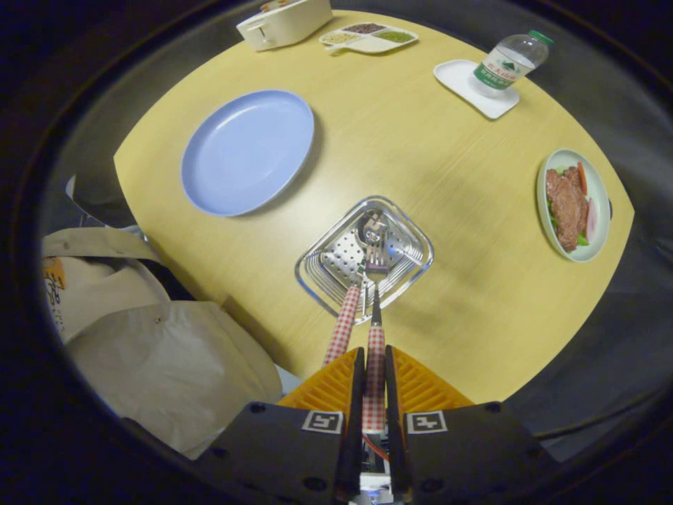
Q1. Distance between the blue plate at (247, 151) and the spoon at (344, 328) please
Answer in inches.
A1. roughly 11.4 in

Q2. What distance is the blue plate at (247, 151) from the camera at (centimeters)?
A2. roughly 27.8 cm

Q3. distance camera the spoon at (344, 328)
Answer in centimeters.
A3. roughly 15.8 cm

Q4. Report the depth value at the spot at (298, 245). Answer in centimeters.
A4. roughly 29.1 cm

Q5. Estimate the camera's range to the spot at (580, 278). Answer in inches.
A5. roughly 8.6 in

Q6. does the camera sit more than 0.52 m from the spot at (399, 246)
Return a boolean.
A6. false

